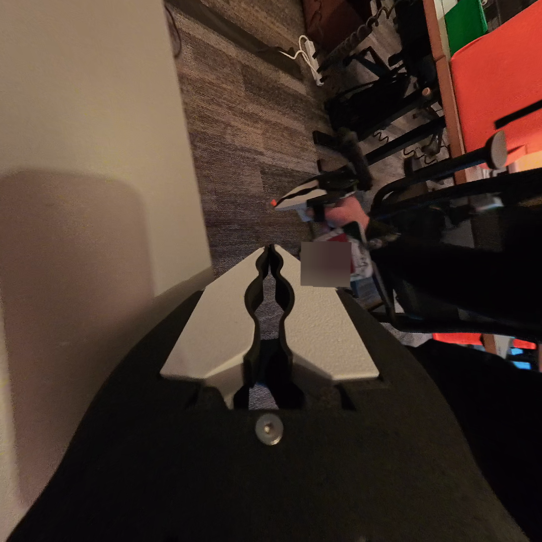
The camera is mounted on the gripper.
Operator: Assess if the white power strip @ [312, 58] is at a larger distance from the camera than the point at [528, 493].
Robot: Yes
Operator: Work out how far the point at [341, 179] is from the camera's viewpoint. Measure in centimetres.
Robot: 44.7 centimetres
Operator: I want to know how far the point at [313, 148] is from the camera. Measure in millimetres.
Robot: 1433 millimetres
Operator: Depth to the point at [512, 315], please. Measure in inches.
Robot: 9.5 inches
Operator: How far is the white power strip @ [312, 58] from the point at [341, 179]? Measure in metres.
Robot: 1.598 metres
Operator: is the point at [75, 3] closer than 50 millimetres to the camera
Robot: No
